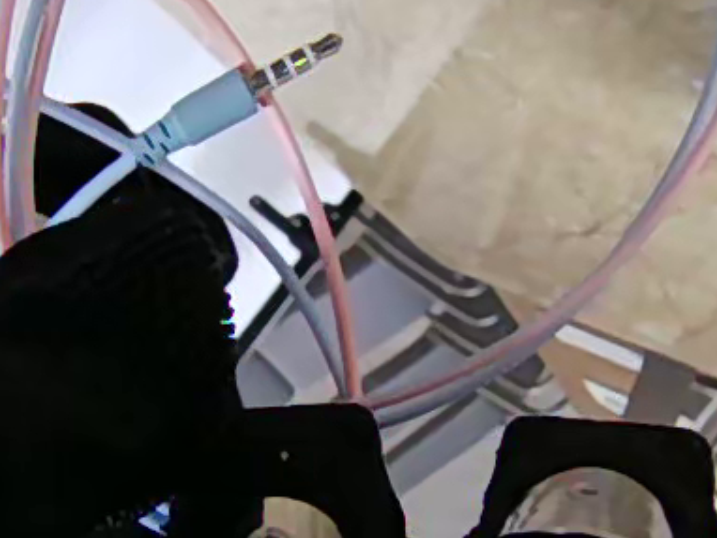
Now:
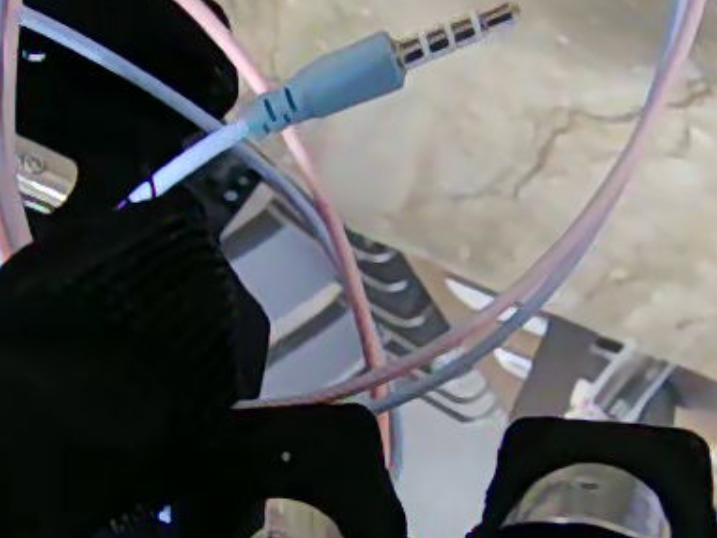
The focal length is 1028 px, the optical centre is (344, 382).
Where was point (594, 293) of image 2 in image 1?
[698, 330]
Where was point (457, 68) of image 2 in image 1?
[573, 109]
